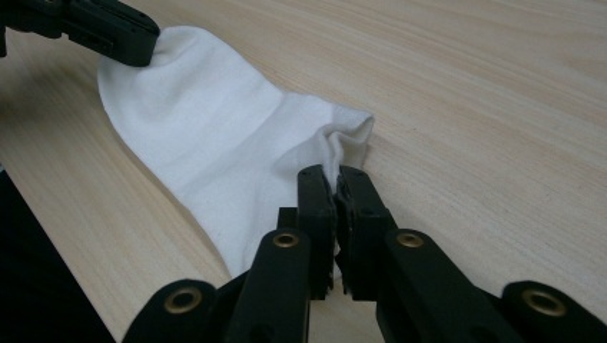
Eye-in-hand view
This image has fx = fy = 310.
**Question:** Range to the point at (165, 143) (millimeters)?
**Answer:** About 171mm.

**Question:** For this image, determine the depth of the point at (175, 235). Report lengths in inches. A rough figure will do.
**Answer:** About 6in.

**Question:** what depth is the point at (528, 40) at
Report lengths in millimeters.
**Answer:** About 170mm.

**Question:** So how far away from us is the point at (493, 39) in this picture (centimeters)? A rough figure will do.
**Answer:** About 17cm.

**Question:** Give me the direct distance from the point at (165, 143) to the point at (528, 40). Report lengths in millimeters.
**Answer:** About 209mm.

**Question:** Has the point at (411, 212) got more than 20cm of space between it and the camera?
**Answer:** No.

